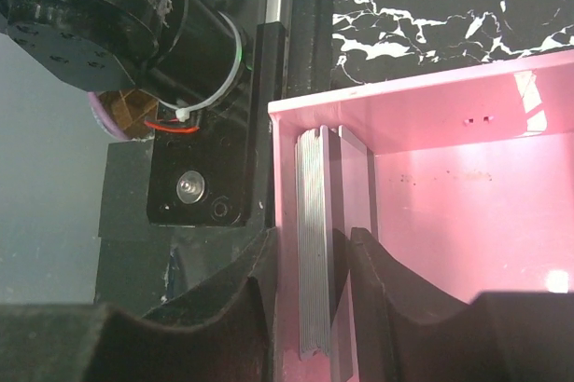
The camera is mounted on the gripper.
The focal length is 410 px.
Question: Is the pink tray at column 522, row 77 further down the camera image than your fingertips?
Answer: no

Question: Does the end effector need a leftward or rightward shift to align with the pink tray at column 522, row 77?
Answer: right

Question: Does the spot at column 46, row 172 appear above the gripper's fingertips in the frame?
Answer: yes

